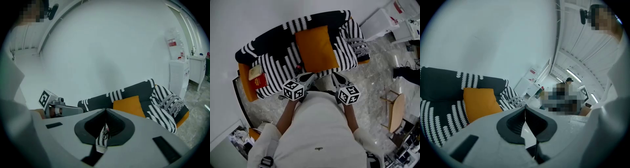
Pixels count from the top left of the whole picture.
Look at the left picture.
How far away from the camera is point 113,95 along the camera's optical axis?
77.3 cm

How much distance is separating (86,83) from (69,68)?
475 mm

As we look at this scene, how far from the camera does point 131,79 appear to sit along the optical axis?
2.294ft

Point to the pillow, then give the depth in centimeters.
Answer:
(129,106), 56.0 centimeters

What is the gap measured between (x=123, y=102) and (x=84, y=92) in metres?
0.746

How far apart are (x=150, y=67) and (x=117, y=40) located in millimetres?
632

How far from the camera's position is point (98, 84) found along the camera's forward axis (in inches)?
32.54

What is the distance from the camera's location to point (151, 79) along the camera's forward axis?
607 mm

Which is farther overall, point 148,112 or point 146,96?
point 146,96

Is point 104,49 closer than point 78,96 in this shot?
Yes

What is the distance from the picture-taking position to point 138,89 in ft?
2.164

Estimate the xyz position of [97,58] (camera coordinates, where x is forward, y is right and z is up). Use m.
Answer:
(0.701, -0.126, 0.397)

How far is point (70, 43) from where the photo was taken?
674 millimetres

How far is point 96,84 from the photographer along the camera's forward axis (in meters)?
0.837

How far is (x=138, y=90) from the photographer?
0.660 meters

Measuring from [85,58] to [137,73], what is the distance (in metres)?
0.856

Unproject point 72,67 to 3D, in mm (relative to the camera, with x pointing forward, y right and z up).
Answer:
(828, -633, 316)

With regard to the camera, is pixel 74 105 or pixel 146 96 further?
pixel 74 105
